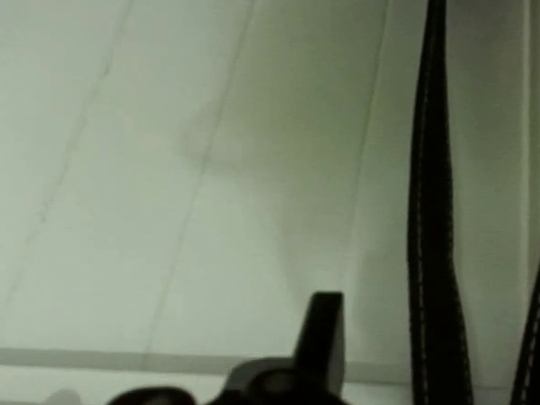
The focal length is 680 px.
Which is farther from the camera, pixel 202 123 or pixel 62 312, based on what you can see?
pixel 202 123

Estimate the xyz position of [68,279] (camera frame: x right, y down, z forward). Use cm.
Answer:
(-9.6, 3.8, 35.3)

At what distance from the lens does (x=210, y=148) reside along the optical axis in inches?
14.68

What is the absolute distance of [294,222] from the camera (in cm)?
32.8

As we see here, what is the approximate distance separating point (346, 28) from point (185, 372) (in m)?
0.21

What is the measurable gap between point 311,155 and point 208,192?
5.6 cm

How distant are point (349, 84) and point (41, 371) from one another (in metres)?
0.20

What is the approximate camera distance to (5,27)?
1.610 feet

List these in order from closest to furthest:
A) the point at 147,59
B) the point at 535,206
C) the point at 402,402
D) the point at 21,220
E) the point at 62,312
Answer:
the point at 402,402 < the point at 535,206 < the point at 62,312 < the point at 21,220 < the point at 147,59

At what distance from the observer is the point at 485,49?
0.35 metres

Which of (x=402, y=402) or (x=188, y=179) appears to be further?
(x=188, y=179)

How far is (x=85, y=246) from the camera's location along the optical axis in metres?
0.36

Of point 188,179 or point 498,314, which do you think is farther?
point 188,179

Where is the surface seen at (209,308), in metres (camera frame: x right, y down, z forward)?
(-0.027, 0.049, 0.317)

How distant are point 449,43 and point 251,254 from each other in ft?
0.51

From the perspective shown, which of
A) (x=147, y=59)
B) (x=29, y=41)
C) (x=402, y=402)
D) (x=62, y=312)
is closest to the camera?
(x=402, y=402)

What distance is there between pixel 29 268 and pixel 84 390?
0.317ft

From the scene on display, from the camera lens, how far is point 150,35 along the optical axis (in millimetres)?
441

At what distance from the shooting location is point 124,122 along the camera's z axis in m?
0.40

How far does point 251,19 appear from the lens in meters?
0.42

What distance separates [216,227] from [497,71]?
16.3 centimetres

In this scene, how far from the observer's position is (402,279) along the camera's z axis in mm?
292

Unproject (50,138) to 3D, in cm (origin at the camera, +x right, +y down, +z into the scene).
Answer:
(-12.1, -3.5, 41.5)
